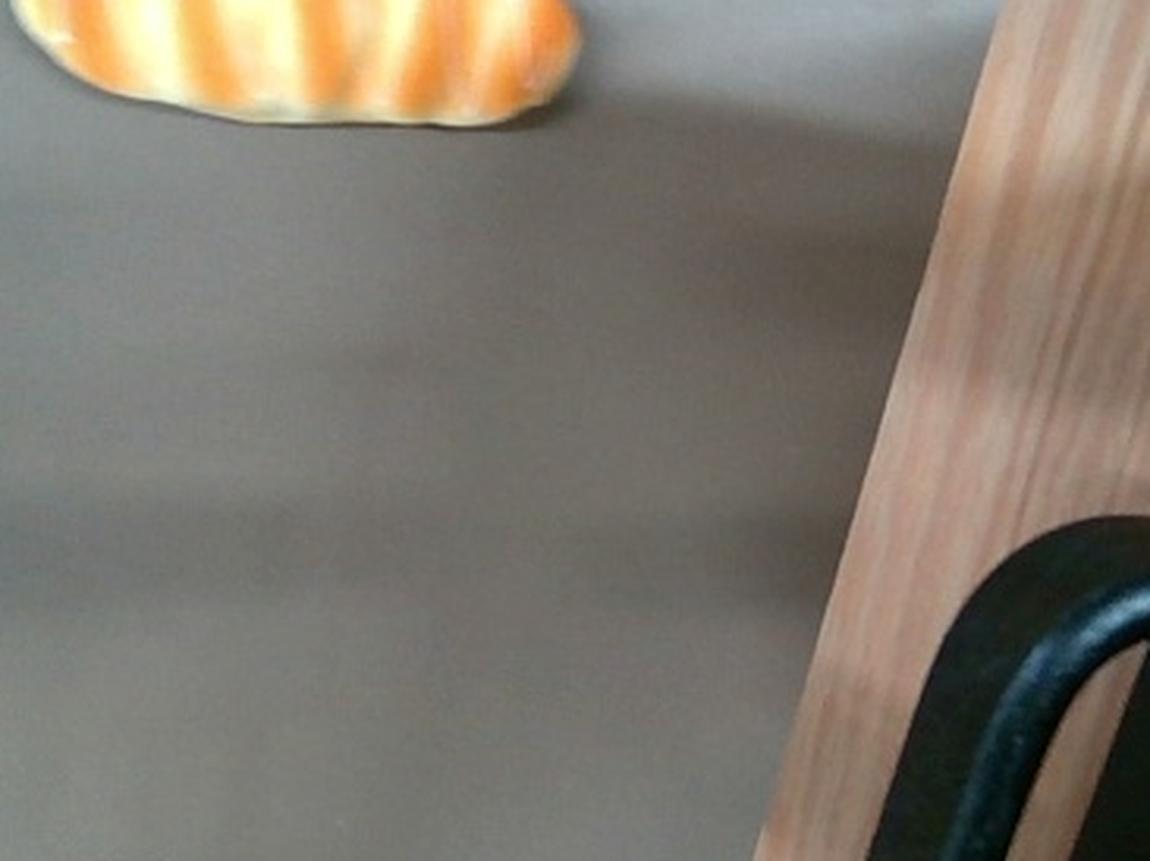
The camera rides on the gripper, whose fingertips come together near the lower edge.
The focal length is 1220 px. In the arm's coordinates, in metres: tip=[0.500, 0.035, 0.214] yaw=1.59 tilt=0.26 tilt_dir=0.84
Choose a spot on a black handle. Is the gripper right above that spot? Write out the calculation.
Black handle: pixel (1079, 831)
Spot straight below the gripper: (431, 378)
Offset right in the picture: about 0.070 m
Offset up in the picture: about 0.002 m
Picture right, in the arm's axes = (cos(yaw), sin(yaw)) = (cos(1.59), sin(1.59)) = (-0.019, 1.000)
Picture up, in the arm's axes = (-sin(yaw), cos(yaw)) = (-1.000, -0.019)
Move = offset right * picture right + offset up * picture up = 0.070 * (-0.019, 1.000) + 0.002 * (-1.000, -0.019) = (-0.003, 0.070) m
New position = tip + move = (0.500, 0.035) + (-0.003, 0.070) = (0.497, 0.105) m
Distance to move = sqrt((-0.003)^2 + 0.070^2) = 0.070 m
Lined up (within 0.02 m)? 0.070 >= 0.02, so no
